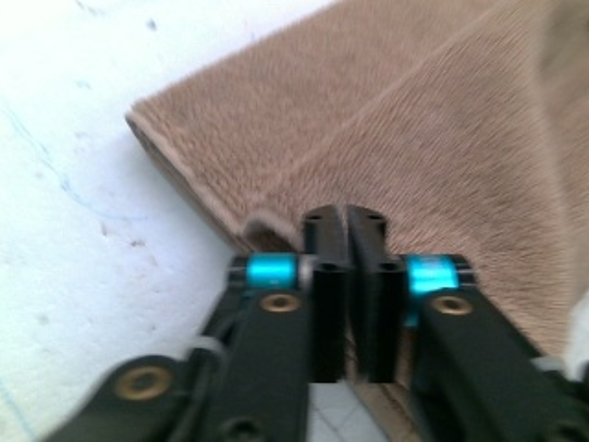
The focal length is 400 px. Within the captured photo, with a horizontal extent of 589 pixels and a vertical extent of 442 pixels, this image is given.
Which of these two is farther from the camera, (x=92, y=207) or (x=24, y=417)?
(x=92, y=207)

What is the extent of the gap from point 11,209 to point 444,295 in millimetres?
168

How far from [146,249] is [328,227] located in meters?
0.091

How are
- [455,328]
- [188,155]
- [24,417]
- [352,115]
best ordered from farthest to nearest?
[352,115] > [188,155] > [24,417] > [455,328]

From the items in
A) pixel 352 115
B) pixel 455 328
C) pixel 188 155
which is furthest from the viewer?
pixel 352 115

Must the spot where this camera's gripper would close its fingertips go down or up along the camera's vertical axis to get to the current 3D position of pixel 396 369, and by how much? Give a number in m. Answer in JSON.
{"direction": "down", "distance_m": 0.025}

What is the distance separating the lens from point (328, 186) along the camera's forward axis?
15.7 cm

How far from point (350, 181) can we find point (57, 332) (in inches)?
4.72

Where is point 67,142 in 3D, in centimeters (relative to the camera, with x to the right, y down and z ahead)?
(-10.3, -3.6, 18.2)

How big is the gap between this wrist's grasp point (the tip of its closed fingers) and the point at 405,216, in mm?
50

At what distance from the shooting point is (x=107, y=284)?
0.149 meters

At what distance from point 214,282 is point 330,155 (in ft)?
0.227

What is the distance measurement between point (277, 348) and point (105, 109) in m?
0.176

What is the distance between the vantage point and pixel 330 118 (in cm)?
17.7

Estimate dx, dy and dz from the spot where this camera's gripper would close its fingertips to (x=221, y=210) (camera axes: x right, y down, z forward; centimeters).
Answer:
(-3.9, -1.0, 3.3)

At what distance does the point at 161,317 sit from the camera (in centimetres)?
14.4

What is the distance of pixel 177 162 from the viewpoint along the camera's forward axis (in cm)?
15.6

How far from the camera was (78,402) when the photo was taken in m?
0.128

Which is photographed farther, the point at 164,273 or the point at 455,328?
the point at 164,273

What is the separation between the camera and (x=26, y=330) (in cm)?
13.8

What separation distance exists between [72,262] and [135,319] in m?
0.035

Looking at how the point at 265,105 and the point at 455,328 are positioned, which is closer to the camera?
the point at 455,328

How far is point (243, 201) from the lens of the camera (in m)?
0.148

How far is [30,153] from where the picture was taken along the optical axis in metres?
0.177

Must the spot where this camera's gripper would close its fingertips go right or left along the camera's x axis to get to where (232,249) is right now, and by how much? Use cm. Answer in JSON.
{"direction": "left", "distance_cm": 3.7}

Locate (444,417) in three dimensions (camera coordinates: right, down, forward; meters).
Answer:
(0.026, 0.034, 0.068)

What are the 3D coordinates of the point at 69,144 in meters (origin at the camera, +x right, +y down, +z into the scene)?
(-0.102, -0.035, 0.181)
